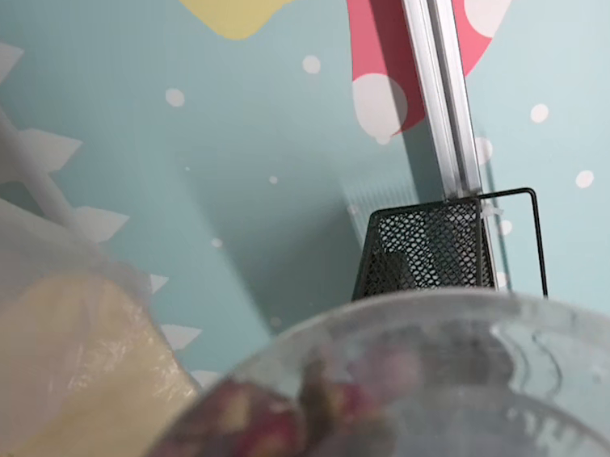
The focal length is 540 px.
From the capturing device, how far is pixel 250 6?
38.5 centimetres

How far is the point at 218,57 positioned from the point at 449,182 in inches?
6.90

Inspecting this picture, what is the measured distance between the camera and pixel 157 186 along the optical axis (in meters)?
0.466

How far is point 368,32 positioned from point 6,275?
27.3cm

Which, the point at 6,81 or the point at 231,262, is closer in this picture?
the point at 6,81

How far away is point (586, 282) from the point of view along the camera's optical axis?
490mm

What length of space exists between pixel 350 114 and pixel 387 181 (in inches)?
2.36

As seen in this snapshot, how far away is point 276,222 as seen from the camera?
47.5 centimetres

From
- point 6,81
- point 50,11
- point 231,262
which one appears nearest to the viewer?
point 50,11

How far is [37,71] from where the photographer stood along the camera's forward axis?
42.5cm

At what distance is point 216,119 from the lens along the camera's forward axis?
1.414 feet

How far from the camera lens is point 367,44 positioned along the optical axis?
0.390 m

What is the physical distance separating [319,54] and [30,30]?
0.576ft

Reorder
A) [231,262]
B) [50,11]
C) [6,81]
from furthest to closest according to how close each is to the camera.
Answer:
1. [231,262]
2. [6,81]
3. [50,11]

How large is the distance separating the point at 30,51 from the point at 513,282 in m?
0.402

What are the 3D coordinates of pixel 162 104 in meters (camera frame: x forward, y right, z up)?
(0.429, -0.091, 0.078)

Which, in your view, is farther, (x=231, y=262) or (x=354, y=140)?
(x=231, y=262)

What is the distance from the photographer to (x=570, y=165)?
1.398 feet

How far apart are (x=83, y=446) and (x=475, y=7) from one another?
33.2 cm

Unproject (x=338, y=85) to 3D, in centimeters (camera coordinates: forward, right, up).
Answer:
(40.8, 2.8, 9.5)

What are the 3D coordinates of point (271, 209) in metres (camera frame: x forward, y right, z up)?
(0.469, -0.022, 0.013)

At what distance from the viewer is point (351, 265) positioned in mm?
493

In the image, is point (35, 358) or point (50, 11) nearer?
point (35, 358)
